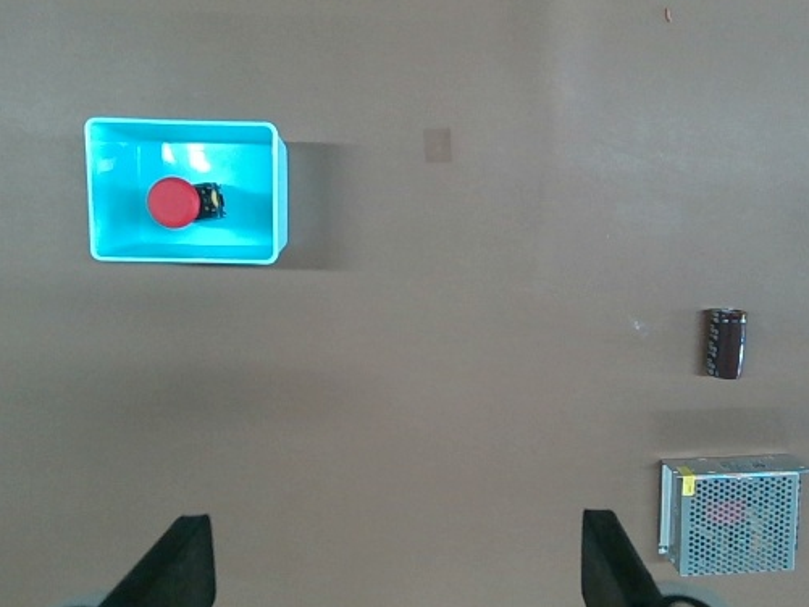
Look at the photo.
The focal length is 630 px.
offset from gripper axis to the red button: 19.5 centimetres left / 10.7 centimetres up
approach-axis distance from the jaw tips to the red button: 31.9 centimetres
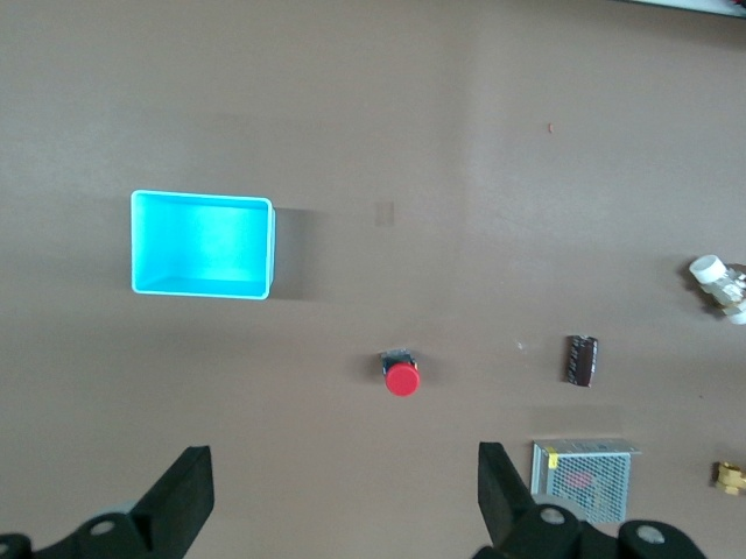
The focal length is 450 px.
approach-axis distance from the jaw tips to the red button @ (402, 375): 34.3 centimetres
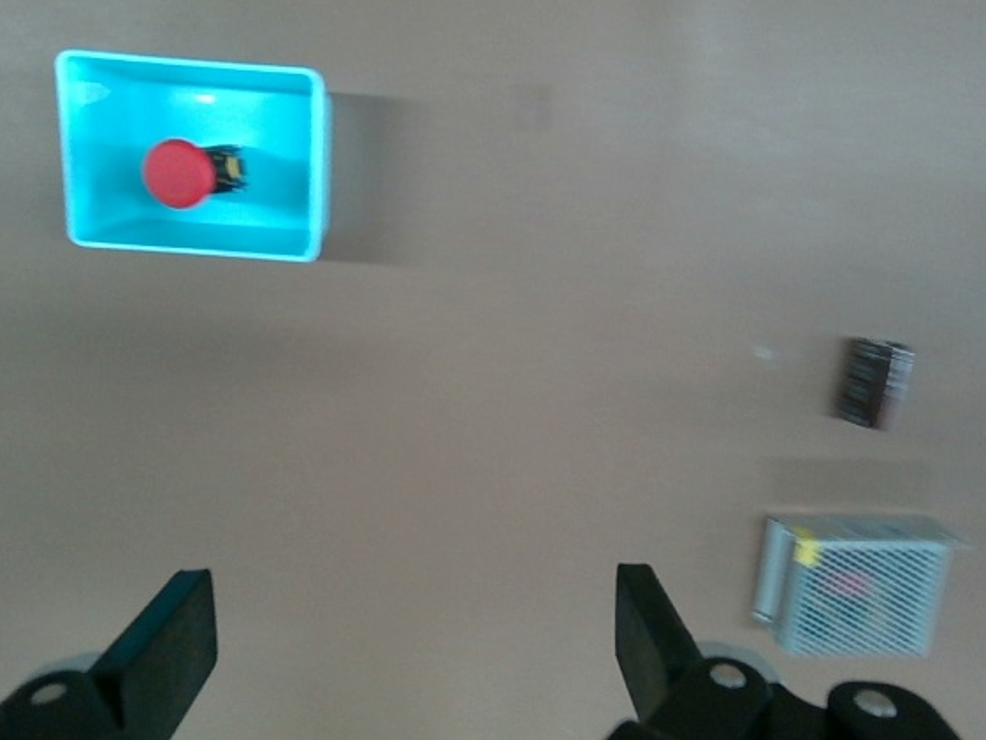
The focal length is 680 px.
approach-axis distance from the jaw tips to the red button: 22.9 centimetres
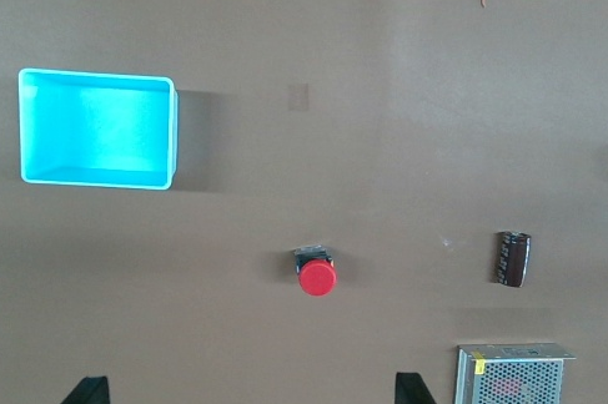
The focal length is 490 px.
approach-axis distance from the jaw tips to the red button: 33.6 centimetres
